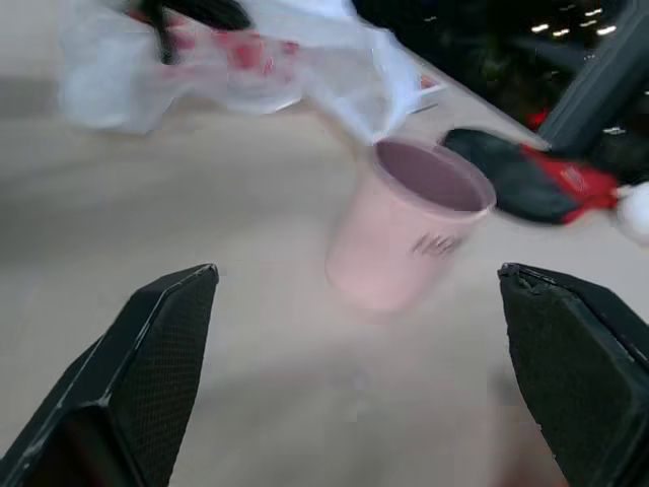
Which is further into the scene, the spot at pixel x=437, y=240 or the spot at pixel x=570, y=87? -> the spot at pixel x=570, y=87
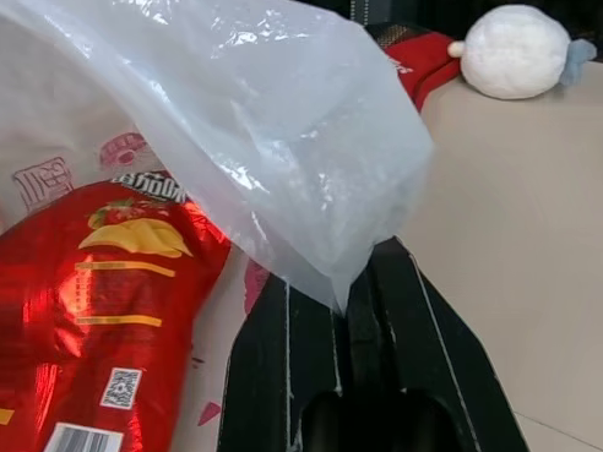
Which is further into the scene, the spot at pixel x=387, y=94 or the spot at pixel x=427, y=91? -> the spot at pixel x=427, y=91
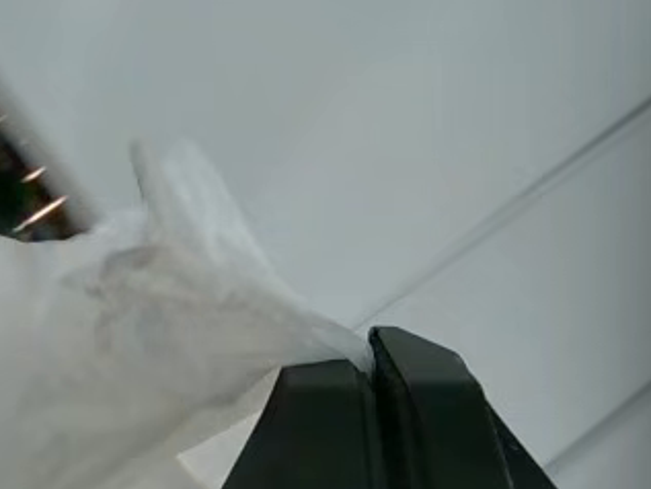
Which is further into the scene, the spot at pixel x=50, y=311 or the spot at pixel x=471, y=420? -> the spot at pixel x=50, y=311
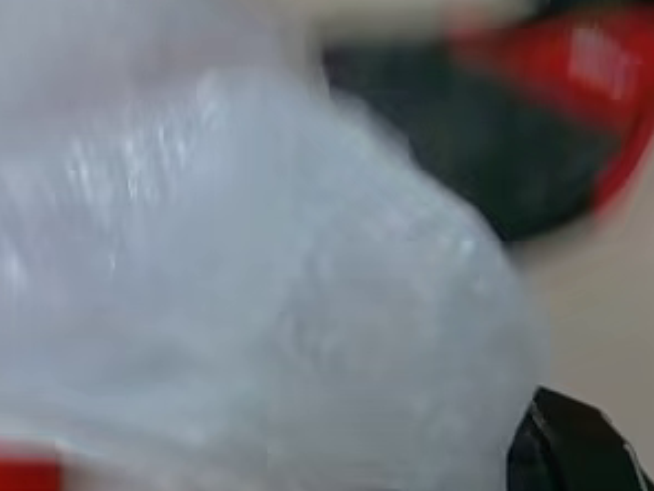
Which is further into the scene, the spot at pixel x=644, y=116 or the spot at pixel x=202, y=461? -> the spot at pixel x=644, y=116
